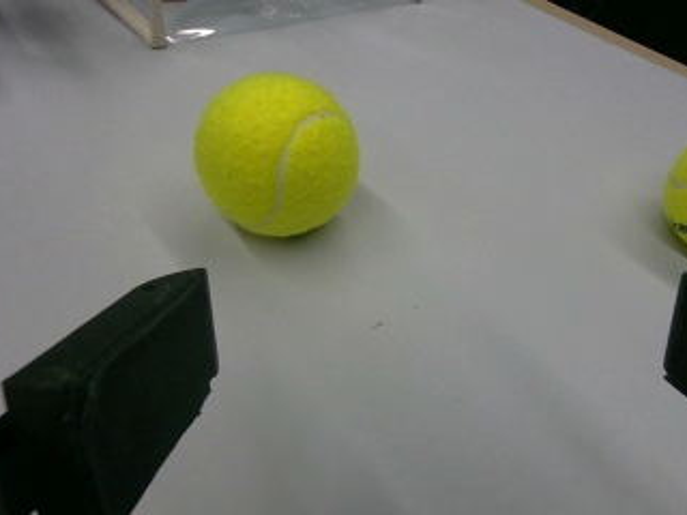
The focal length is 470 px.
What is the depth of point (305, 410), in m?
0.16
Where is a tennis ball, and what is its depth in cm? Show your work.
Pixel: (275, 138)
Edges: (196, 154), (357, 154)
Span in pixels = 357 - 196 = 161 px
Real span ≈ 6.1 cm
Distance from the camera = focal length * real span / span in pixels = 470 * 6.1 / 161 = 17.8 cm
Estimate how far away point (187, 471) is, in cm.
14.1
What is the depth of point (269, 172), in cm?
16.6
